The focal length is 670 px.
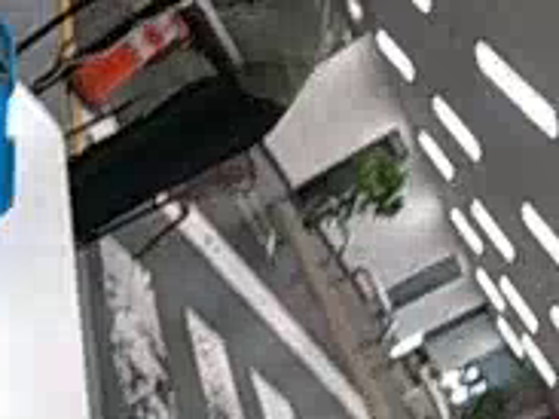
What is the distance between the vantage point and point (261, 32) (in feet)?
7.254

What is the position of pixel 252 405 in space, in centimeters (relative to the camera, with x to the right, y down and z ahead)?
(-15.4, 108.5, 359.0)

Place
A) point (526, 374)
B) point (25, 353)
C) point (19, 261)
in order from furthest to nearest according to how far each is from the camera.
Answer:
point (526, 374)
point (19, 261)
point (25, 353)

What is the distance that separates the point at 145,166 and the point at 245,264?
3.152m

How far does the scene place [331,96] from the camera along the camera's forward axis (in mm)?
7534

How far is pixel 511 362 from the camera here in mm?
7504

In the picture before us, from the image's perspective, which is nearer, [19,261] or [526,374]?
[19,261]

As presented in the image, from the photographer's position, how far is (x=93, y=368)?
87.96 inches

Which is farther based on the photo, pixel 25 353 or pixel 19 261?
pixel 19 261

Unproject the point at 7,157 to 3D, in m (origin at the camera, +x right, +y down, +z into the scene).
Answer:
(-0.235, -0.044, 0.566)

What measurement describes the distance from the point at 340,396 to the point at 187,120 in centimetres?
423.3

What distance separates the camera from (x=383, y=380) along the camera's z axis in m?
7.458

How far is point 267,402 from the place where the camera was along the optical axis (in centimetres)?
389.6

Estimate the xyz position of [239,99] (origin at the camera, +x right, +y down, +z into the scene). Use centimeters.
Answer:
(-13.7, -36.5, 226.7)

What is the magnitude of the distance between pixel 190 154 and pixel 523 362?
20.669 ft

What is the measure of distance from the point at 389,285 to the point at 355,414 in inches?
80.38

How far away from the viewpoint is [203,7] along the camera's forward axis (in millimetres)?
1905

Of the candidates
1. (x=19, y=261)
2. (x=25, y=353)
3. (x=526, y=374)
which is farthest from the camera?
(x=526, y=374)

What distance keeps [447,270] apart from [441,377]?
4.050ft

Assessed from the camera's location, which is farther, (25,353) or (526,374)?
(526,374)

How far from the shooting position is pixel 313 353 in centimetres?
587.1

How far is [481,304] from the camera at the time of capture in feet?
25.157

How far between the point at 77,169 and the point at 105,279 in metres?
0.573
